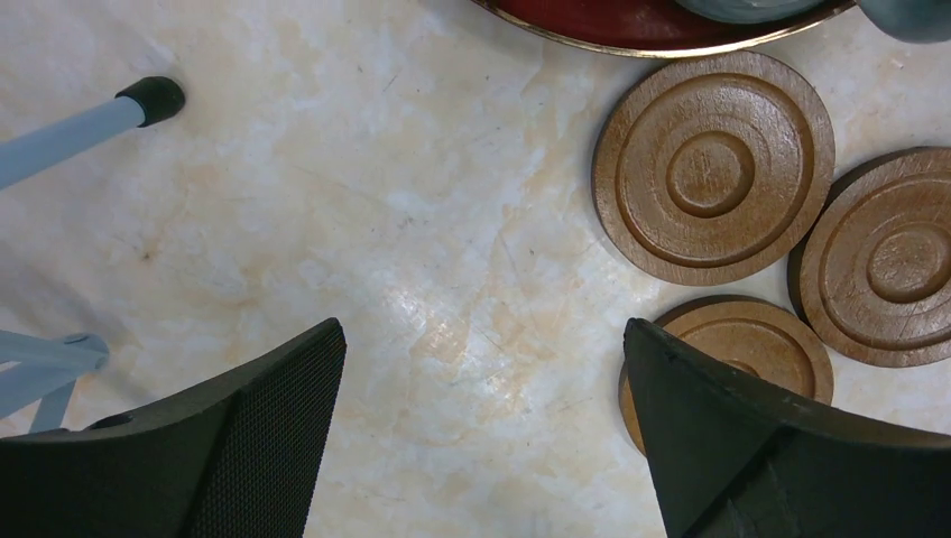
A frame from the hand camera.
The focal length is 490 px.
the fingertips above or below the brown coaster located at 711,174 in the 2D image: below
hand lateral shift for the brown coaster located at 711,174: 11cm to the right
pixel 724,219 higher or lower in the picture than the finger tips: higher
